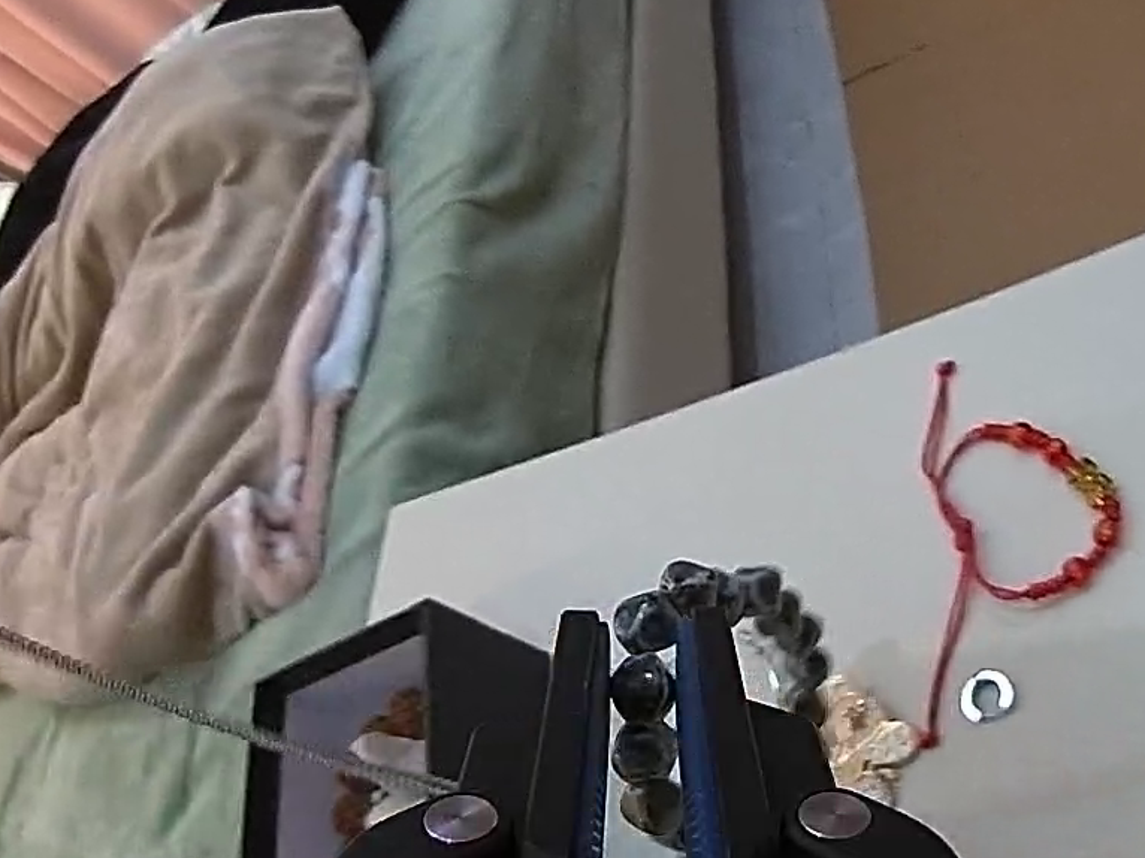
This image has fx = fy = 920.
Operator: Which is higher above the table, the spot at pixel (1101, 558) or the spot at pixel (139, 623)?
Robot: The spot at pixel (139, 623)
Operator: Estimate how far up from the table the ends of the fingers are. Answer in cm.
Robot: 12.5 cm
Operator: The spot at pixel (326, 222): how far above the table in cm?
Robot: 2.7 cm
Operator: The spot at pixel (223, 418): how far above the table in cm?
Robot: 4.3 cm
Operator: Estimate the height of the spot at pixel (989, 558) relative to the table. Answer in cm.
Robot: 0.0 cm
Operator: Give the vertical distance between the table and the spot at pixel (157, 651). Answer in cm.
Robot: 3.6 cm
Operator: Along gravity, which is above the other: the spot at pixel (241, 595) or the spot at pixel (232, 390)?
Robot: The spot at pixel (232, 390)
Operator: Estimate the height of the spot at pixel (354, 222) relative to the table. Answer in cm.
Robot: 1.6 cm
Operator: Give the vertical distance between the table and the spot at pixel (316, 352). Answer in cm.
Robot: 1.7 cm
